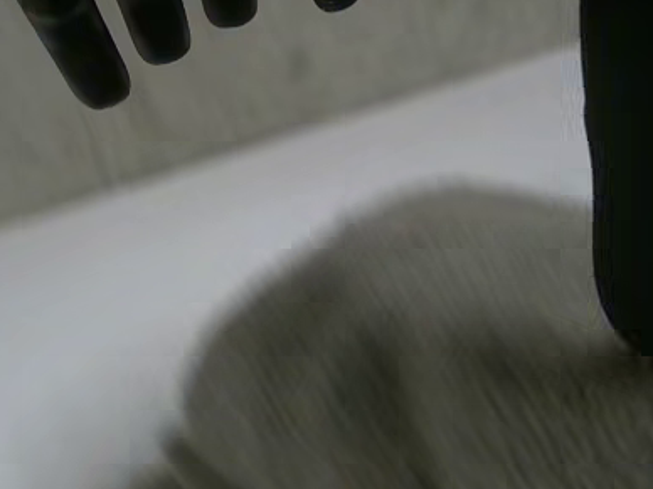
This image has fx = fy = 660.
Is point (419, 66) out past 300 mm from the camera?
Yes
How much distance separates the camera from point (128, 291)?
384 mm
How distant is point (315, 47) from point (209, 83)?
123 mm
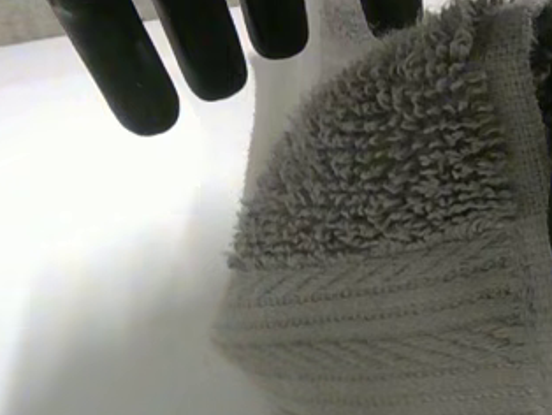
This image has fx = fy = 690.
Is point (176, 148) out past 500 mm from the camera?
No
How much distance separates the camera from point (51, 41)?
612 mm
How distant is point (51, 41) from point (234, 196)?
399 mm
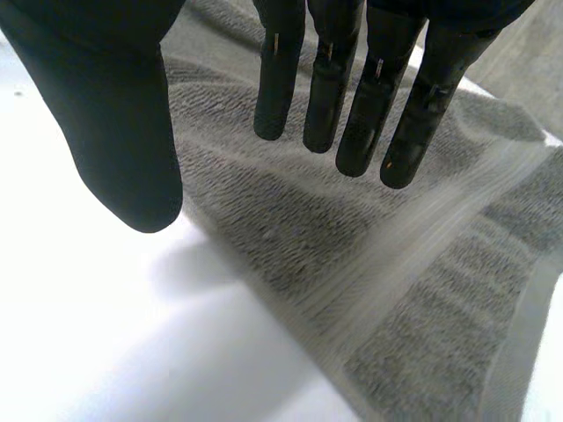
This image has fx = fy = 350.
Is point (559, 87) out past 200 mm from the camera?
Yes
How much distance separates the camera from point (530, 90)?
567 mm
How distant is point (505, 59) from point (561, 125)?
143 mm
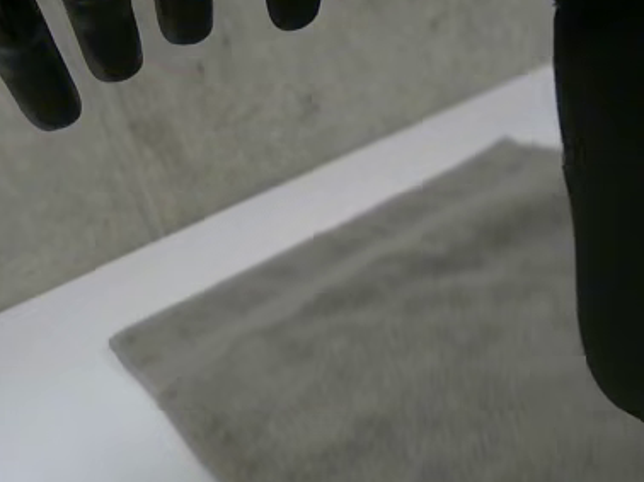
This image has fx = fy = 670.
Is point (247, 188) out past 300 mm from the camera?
Yes
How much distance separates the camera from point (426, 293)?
402 mm
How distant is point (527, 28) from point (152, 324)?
696 mm
